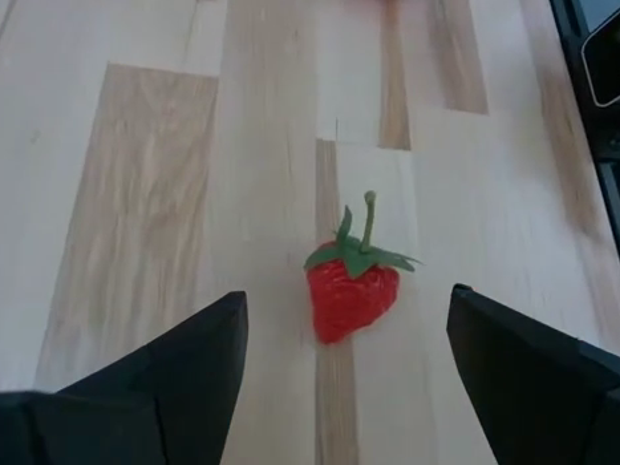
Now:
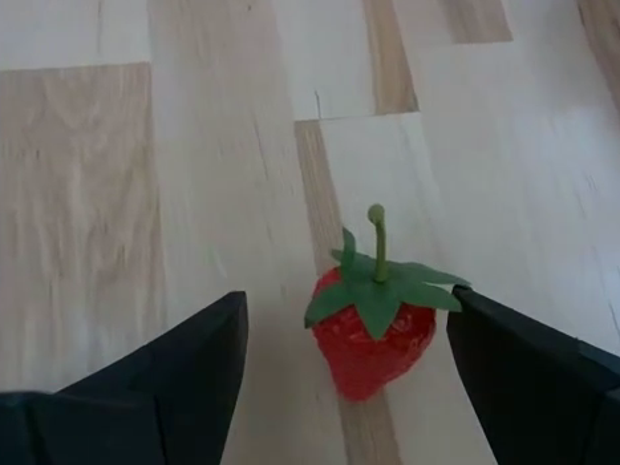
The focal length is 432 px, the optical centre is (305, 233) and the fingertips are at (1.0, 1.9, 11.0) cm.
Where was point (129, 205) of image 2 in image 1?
[186, 172]
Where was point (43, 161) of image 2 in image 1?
[128, 129]
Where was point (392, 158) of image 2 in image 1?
[385, 180]
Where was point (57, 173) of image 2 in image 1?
[137, 138]
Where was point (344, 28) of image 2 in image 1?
[365, 80]
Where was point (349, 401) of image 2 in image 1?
[324, 344]
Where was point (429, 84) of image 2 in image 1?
[422, 134]
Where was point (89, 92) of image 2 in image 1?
[171, 89]
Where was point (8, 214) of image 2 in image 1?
[96, 161]
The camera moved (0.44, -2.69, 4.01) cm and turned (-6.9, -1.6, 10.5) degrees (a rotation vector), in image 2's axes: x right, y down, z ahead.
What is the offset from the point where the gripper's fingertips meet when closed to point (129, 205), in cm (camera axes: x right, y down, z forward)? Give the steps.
Same point in image 1: (186, 172)
Lens distortion: small
Corrected for the turn = (186, 172) rotated by (6.9, 1.6, -10.5) degrees = (182, 141)
Shift in y = 141 − 205 = -64 px
Pixels from centre = 141 − 233 = -92 px
Depth = (focal length × move down − pixels from centre × move ahead) ÷ shift = (432 × (-2.69) − (-92) × 4.01) ÷ (-64) = (-1162.08 − (-368.92)) ÷ (-64) = -793.16 ÷ (-64) = 12.4 cm
Right of the camera = (x − centre x) × depth ÷ focal length = (129 − 305) × 12.4 ÷ 432 = -5.1 cm
Down from the camera = (y − centre y) × depth ÷ focal length = (205 − 233) × 12.4 ÷ 432 = -0.8 cm
From the fingertips = (right, down, depth) − fingertips = (-5.1, -0.8, 12.4) − (1.0, 1.9, 11.0) = (-6.1, -2.7, 1.4) cm
Would closing now pinch that exact spot? no
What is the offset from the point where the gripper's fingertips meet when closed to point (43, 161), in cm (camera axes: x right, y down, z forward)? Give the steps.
Same point in image 1: (128, 129)
Lens distortion: small
Corrected for the turn = (128, 129) rotated by (6.9, 1.6, -10.5) degrees = (115, 108)
Shift in x = 115 − 43 = 72 px
Pixels from centre = 115 − 305 = -190 px
Depth = (focal length × move right − pixels from centre × move ahead) ÷ shift = (432 × 0.44 − (-190) × 4.01) ÷ 72 = (190.08 − (-761.9)) ÷ 72 = 951.98 ÷ 72 = 13.2 cm
Right of the camera = (x − centre x) × depth ÷ focal length = (43 − 305) × 13.2 ÷ 432 = -8.0 cm
Down from the camera = (y − centre y) × depth ÷ focal length = (161 − 233) × 13.2 ÷ 432 = -2.2 cm
From the fingertips = (right, down, depth) − fingertips = (-8.0, -2.2, 13.2) − (1.0, 1.9, 11.0) = (-9.0, -4.1, 2.2) cm
Would closing now pinch that exact spot? no
